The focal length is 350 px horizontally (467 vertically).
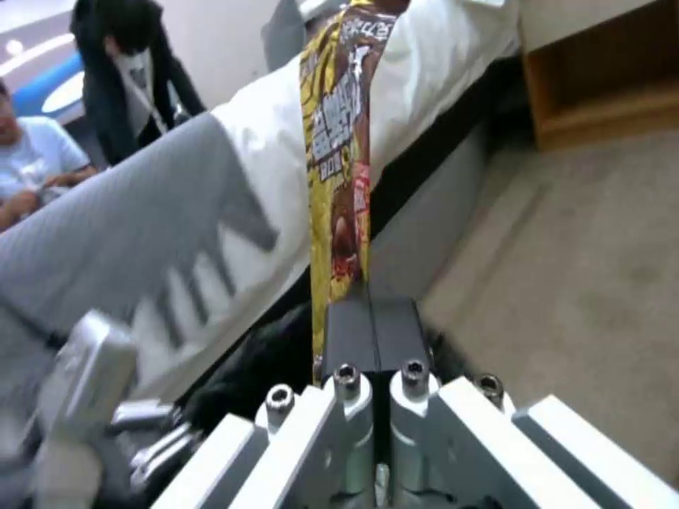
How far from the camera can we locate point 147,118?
1.560m

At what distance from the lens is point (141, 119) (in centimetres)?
155.3

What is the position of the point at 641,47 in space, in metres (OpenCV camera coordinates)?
(0.993, -0.503, 1.139)

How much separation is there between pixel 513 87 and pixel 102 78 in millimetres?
1642

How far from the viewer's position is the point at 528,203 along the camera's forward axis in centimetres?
103.8

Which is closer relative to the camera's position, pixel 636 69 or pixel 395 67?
pixel 395 67

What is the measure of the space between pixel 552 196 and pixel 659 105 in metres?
0.342

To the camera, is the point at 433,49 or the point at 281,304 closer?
the point at 281,304

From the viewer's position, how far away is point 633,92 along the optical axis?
3.543 feet

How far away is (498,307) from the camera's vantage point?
0.789 m

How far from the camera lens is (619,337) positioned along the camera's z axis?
60.0cm

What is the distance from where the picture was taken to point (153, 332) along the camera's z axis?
53.2cm

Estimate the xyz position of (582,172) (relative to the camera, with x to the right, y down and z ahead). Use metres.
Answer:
(0.717, -0.174, 1.023)

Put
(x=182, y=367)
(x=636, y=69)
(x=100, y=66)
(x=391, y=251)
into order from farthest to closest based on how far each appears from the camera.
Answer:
(x=100, y=66) > (x=636, y=69) > (x=391, y=251) > (x=182, y=367)

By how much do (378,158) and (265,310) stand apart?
14.01 inches

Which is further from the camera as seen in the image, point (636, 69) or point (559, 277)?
point (636, 69)

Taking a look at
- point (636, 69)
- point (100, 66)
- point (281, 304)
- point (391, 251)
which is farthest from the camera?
point (100, 66)

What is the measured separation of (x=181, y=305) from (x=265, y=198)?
0.632ft

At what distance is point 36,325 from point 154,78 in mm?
1370

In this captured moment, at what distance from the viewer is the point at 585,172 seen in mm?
1014

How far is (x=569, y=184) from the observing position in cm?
101.2

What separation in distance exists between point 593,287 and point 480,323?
0.224 m

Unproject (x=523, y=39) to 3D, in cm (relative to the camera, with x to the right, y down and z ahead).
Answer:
(60.0, -52.0, 112.9)
